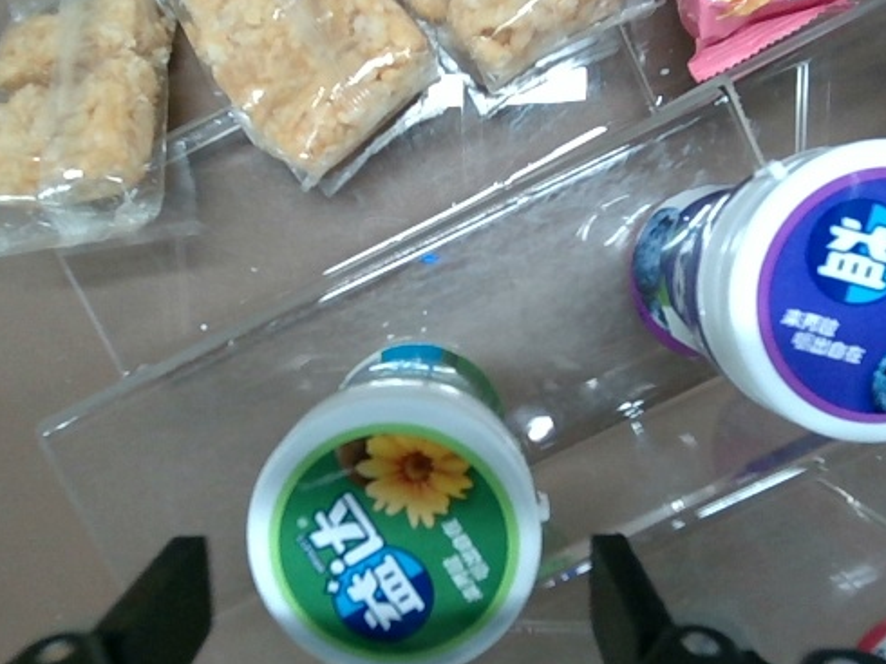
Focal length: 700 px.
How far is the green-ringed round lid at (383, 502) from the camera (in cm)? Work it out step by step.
Real span ≈ 5.4 cm
Edge pixels: (305, 417), (503, 633)
Apparent span = sqrt((503 - 305)^2 + (633 - 417)^2) = 293 px
Depth = focal length * real span / apparent span = 700 * 5.4 / 293 = 12.9 cm
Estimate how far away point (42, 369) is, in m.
0.298
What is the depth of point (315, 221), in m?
0.289
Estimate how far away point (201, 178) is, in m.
0.290
